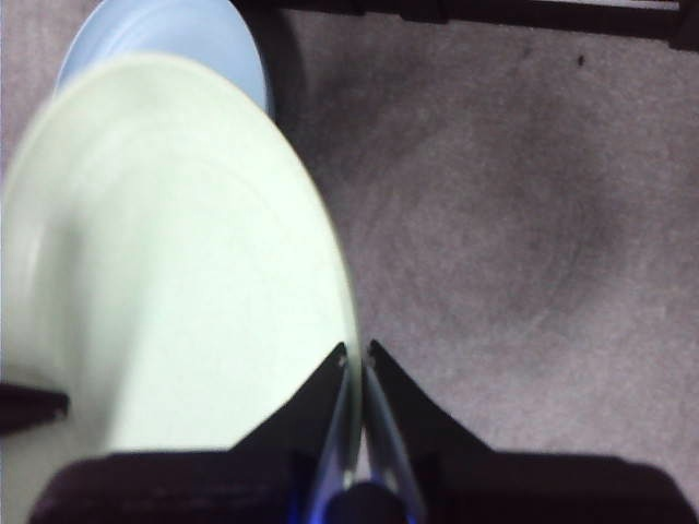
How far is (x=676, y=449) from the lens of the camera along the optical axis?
0.21 m

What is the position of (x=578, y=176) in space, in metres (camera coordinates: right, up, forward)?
(0.099, 0.038, 0.223)

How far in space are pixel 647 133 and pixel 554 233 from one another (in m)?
0.06

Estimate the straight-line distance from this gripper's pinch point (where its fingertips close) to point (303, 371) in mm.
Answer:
26

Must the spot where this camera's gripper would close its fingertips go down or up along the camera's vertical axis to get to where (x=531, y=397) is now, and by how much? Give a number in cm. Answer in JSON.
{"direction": "down", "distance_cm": 3.9}

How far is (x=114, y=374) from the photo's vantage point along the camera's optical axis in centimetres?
19.4

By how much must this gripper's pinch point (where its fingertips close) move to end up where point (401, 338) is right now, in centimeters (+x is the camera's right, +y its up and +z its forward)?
(2.3, -1.6, 12.9)

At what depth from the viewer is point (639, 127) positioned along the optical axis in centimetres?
21.1

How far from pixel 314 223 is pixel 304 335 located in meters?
0.04

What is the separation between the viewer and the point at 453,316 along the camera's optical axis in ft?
0.82

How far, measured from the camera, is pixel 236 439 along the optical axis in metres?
0.17

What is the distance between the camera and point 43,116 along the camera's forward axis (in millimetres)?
180

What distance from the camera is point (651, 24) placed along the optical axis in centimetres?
20.0

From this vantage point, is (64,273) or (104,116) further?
(64,273)

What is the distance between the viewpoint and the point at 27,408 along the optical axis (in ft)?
0.63

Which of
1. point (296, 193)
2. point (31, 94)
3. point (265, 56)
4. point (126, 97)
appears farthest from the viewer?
point (31, 94)

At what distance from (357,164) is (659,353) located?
0.17 m

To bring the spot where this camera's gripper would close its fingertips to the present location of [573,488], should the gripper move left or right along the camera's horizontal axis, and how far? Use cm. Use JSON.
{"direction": "right", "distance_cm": 2.4}

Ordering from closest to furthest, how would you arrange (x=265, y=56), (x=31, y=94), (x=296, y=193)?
(x=296, y=193) → (x=265, y=56) → (x=31, y=94)

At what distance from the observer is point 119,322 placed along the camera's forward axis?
0.631 feet

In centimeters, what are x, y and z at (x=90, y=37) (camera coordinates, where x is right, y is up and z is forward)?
(-18.3, 15.3, 33.8)

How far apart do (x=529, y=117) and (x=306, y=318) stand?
15.2 centimetres

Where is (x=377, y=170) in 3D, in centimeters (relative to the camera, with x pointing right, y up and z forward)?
(1.0, 4.9, 26.8)

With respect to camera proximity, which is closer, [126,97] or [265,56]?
[126,97]

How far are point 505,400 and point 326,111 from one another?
0.18 meters

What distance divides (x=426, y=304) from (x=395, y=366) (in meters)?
0.14

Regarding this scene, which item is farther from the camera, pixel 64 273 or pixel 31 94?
pixel 31 94
